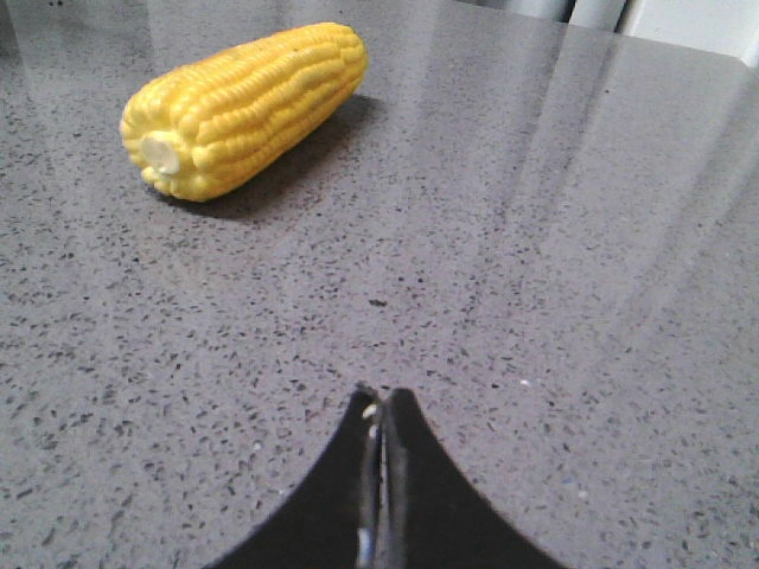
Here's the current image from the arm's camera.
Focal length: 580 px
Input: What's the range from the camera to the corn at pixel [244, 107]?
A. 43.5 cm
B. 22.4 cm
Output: B
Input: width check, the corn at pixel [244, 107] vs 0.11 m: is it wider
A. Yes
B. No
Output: B
